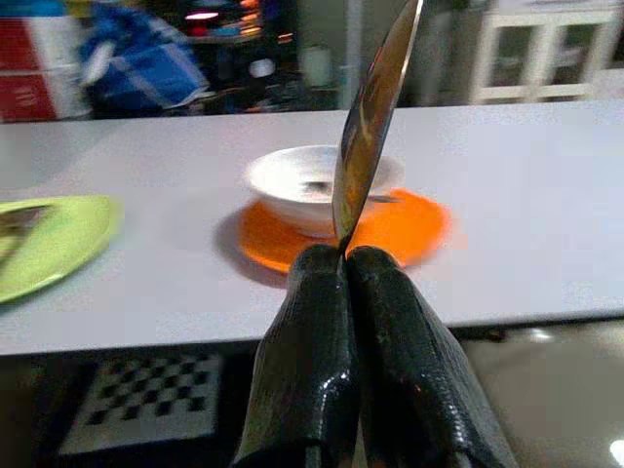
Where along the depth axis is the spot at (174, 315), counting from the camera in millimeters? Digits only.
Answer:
306
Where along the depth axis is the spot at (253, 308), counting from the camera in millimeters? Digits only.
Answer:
310
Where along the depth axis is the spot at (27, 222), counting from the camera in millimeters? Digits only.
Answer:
416
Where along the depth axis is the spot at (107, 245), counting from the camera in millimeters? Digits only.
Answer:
392
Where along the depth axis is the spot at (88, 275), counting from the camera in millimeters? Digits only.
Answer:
350
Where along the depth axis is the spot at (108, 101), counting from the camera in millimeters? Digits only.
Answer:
946
